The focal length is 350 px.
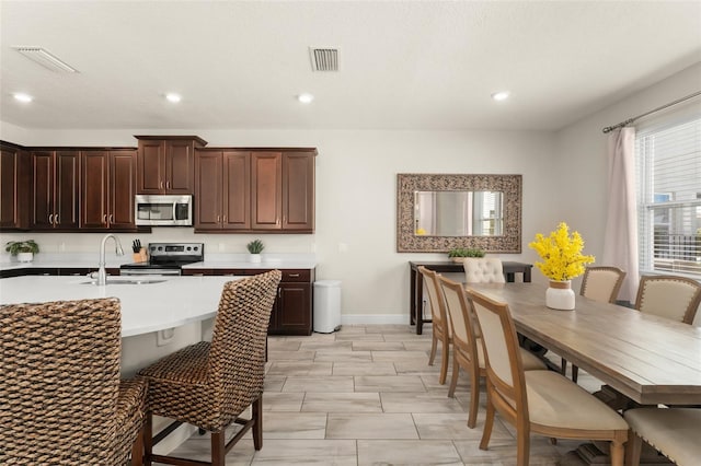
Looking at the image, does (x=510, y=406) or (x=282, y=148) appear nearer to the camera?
(x=510, y=406)

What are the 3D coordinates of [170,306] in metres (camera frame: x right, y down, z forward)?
(-0.89, 0.37, 1.71)

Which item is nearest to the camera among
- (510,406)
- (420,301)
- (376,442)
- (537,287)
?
(510,406)

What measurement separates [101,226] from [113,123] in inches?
53.4

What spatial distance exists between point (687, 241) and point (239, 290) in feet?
12.4

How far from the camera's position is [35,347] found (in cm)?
99

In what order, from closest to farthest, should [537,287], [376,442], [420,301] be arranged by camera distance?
[376,442]
[537,287]
[420,301]

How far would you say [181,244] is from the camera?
187 inches

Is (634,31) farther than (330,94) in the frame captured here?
No

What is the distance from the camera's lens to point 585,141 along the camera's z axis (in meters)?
4.24

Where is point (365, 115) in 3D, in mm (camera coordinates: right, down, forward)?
(179, -1426, 4184)

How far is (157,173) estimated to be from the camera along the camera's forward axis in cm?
441

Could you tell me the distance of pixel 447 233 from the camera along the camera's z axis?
4.87 m

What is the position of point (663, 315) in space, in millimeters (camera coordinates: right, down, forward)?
(2171, 574, 2398)

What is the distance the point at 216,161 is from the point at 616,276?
4.44 metres

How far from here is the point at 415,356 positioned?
3596mm

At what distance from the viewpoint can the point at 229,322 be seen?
1517 mm

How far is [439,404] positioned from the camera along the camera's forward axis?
2572 millimetres

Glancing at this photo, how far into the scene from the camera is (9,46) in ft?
8.51

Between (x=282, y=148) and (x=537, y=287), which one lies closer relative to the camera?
(x=537, y=287)

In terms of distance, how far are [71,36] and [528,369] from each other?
12.5 ft

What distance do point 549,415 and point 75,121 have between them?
18.8ft

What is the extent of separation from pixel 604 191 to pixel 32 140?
733cm
